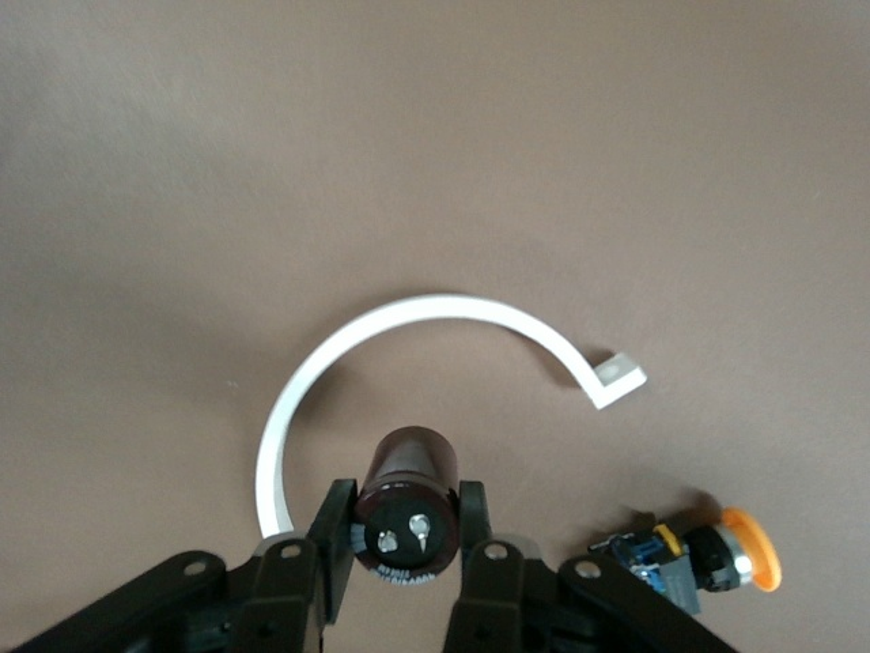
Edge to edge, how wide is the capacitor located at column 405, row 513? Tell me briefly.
Best guess: 1.1in.

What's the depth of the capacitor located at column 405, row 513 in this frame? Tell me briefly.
Depth: 5.5in.

